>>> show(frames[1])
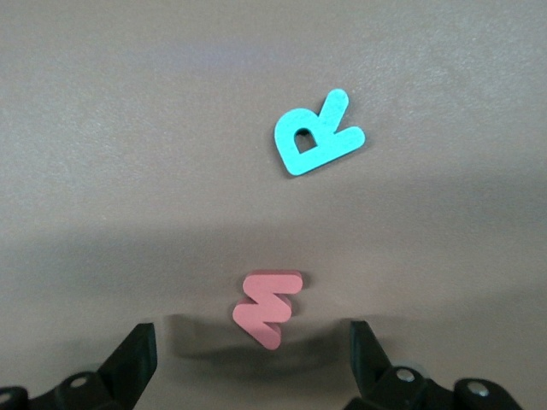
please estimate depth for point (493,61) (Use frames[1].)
13.4 centimeters.
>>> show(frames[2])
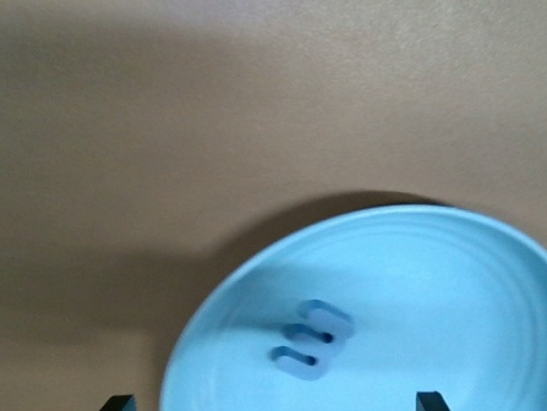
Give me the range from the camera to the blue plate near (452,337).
22.3 centimeters.
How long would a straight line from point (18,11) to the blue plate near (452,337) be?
22.4 centimeters.
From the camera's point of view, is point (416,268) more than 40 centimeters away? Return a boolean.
False
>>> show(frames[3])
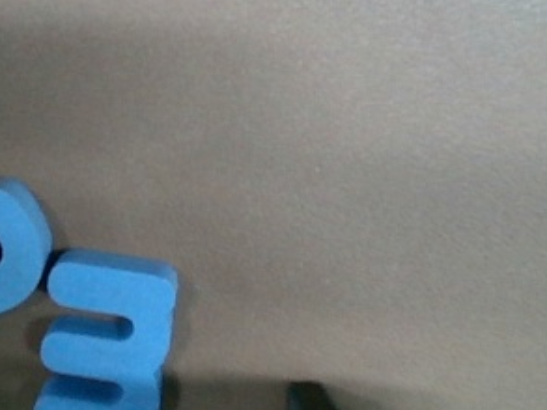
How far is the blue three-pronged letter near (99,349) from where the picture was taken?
13.6 centimeters.
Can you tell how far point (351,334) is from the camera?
14.8 centimeters.
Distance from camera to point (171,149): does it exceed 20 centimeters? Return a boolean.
False
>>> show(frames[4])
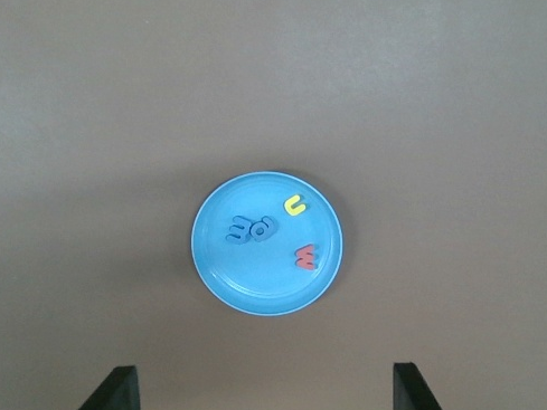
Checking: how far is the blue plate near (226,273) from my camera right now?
60.0 centimeters.
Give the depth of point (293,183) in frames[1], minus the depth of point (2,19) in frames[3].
2.1 centimeters.
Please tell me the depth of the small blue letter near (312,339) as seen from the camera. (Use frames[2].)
20.9 centimeters.
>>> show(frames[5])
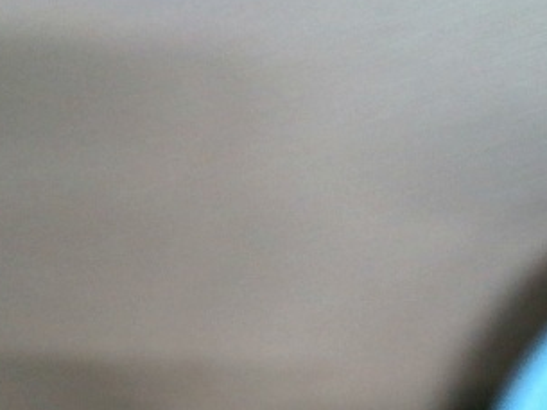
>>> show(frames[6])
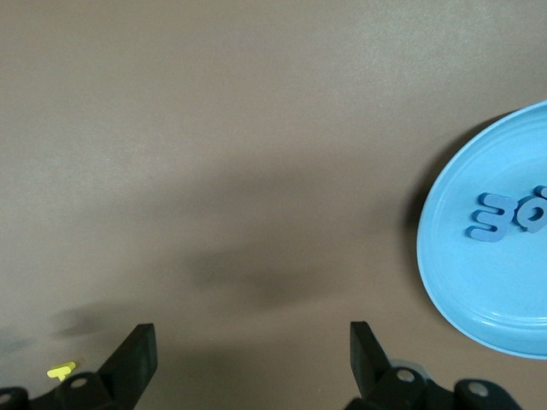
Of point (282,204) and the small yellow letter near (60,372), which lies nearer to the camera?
Point (282,204).
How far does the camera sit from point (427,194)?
26.1 centimeters.
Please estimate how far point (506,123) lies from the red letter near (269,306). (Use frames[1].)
12.7 centimeters.
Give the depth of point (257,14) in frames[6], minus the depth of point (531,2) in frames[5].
5.1 centimeters.
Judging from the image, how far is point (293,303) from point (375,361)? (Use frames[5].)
3.4 centimeters.
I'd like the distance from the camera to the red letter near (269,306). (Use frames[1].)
14.5 centimeters.
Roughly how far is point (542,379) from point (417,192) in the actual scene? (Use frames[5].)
7.4 centimeters.
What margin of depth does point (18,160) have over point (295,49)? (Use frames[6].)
6.1 centimeters.
